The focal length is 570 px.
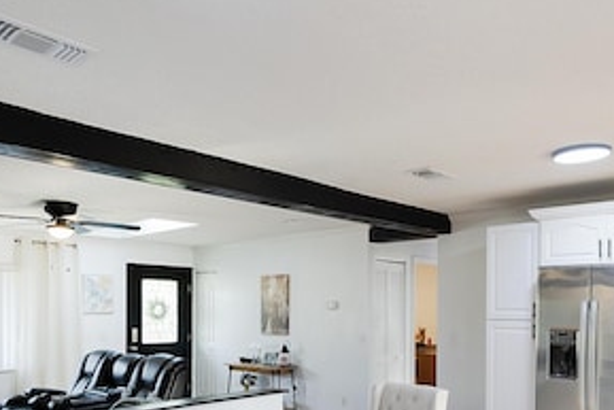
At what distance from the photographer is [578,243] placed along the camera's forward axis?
150 inches

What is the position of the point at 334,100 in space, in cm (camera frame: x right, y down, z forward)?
(13, -41, 249)

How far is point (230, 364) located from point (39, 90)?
5530 mm

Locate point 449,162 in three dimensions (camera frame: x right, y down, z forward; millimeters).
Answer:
(864, -234, 3414)

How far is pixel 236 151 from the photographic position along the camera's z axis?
10.8 ft

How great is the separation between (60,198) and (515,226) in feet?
11.9

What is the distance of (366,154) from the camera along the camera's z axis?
10.8ft

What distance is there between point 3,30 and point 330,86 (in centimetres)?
110

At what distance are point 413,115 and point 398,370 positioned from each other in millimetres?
4336

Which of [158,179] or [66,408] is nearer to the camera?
[158,179]

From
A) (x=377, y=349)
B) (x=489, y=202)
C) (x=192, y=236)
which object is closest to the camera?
(x=489, y=202)

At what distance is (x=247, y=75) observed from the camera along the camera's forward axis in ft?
7.45

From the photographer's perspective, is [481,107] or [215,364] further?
[215,364]

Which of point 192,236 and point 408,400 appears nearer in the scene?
point 408,400

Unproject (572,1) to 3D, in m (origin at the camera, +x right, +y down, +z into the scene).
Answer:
(0.76, -0.56, 1.66)

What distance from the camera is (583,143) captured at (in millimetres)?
2955

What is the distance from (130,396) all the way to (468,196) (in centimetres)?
379

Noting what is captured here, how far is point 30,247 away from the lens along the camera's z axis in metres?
6.98

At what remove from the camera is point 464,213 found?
16.9ft

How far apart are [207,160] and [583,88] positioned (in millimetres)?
2000

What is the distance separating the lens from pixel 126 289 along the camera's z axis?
304 inches

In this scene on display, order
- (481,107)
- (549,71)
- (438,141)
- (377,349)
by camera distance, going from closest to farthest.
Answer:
(549,71) < (481,107) < (438,141) < (377,349)

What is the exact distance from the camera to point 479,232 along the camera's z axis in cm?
506
